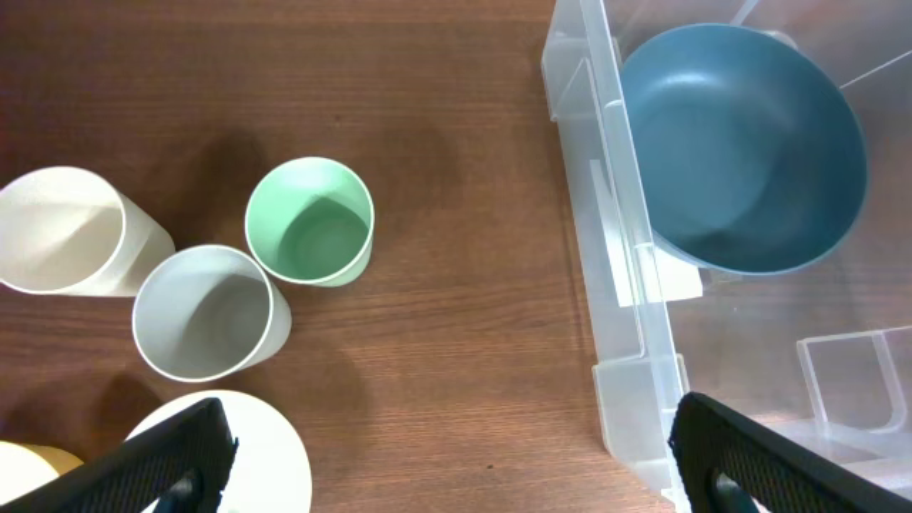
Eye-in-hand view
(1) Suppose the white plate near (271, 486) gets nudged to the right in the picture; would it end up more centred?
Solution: yes
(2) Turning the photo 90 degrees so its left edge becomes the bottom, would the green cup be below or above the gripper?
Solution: below
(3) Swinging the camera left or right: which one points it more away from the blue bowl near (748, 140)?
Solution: left
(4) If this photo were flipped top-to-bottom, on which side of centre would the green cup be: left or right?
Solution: left
